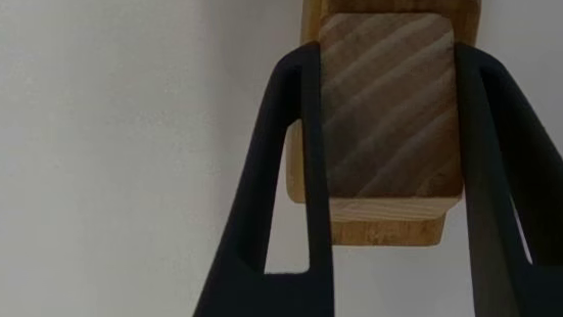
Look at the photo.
How far back from the lens is pixel 49,230? No need to be exact. Tell me briefly.
=> I'd estimate 21 cm.
From this vantage point, how far off is pixel 149,123? No need to be exact. Tell me briefly.
=> About 18 cm from the camera.
Say the depth of pixel 6,282. No need to be exact. Tell me briefly.
=> Its depth is about 22 cm.
How far would I have to move to get from pixel 182,60 to pixel 167,26 in a straight line? No need to be exact. Tell me briefly.
=> They're about 1 cm apart.
Can you estimate how far pixel 6,282 is from pixel 149,123? No need to be exact. Tell me briefly.
=> Close to 8 cm.
Tell me the distance from the camera to pixel 280,186. No need to be exact. Tell me briefly.
=> Estimated at 20 cm.
Tell me the distance from the camera to pixel 167,26. No need to be exact. Tell me briefly.
=> That's 17 cm.
Compare the depth of pixel 182,60 and pixel 499,256. Which is farther? Tell me briefly.
=> Pixel 182,60, it's more distant.
